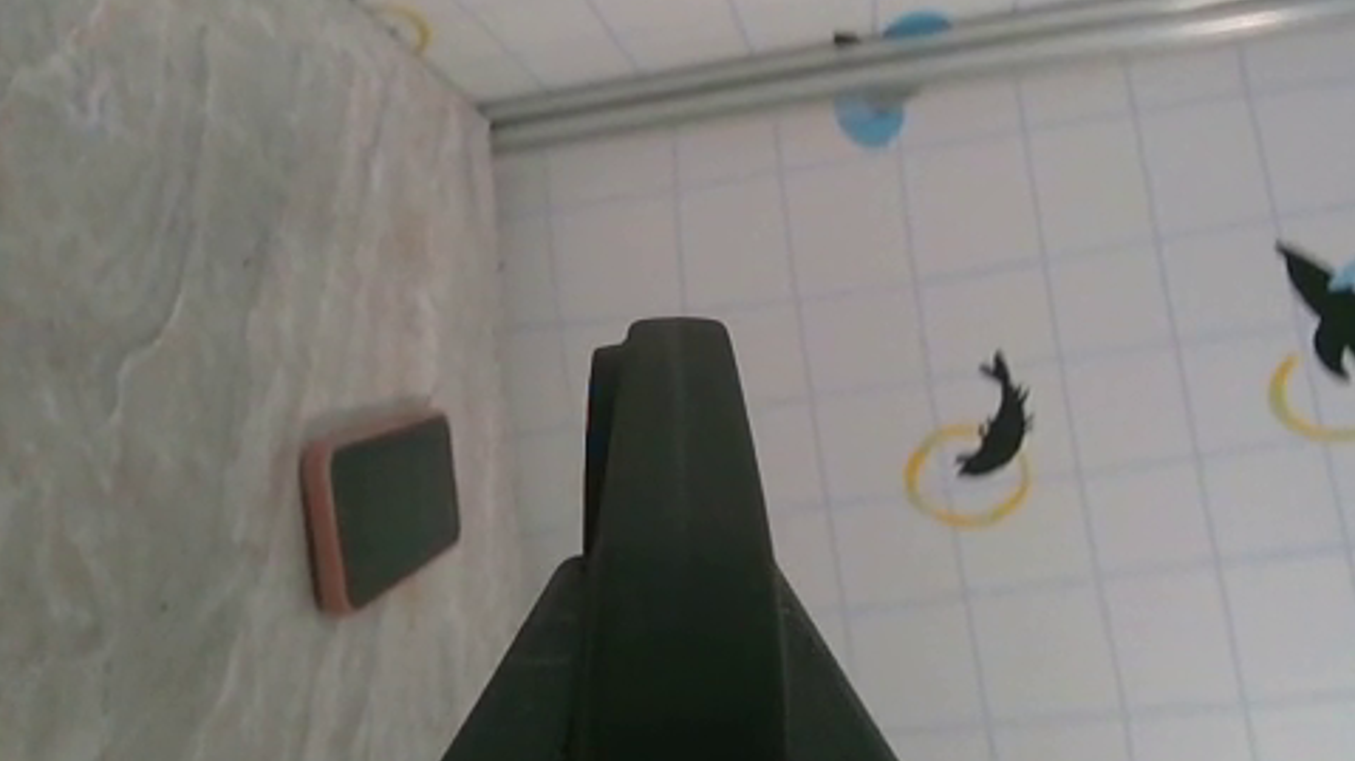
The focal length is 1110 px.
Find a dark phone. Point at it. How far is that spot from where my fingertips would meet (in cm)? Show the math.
Where the fingertips would meet: at (665, 613), depth ≈ 9.6 cm
Dark phone: at (380, 493), depth ≈ 50.5 cm
Ahead = object depth - fingertip depth = 50.5 - 9.6 = 40.9 cm
Right of the fingertips ≈ -12.4 cm
Down from the fingertips ≈ 8.6 cm
Straight-line distance = sqrt(ahead^2 + right^2 + down^2) = sqrt(40.9^2 + (-12.4)^2 + 8.6^2) = 43.6 cm
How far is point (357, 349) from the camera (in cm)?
53.1
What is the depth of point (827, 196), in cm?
79.5
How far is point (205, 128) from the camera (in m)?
0.430
